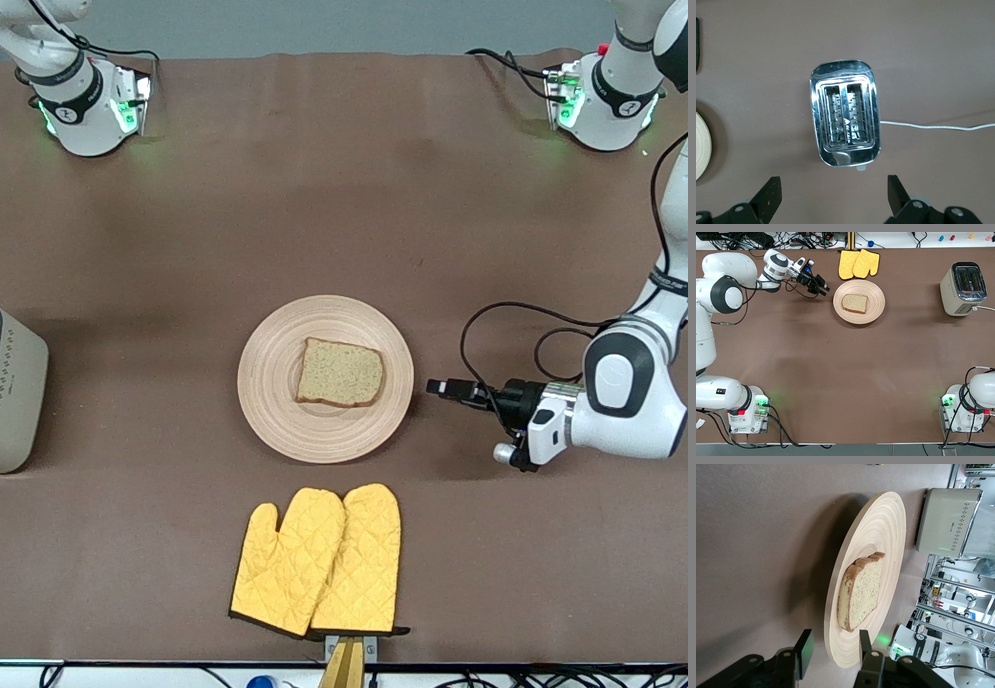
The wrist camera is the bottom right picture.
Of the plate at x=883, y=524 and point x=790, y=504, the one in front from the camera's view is point x=790, y=504.
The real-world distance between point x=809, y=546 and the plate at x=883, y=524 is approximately 16.3cm.
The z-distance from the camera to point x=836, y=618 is 25.0cm.
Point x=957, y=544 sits 66.0cm from the camera.
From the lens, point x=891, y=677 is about 10.5cm away.
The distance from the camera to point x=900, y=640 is 89.2cm.
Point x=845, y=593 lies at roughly 24.2cm from the camera.
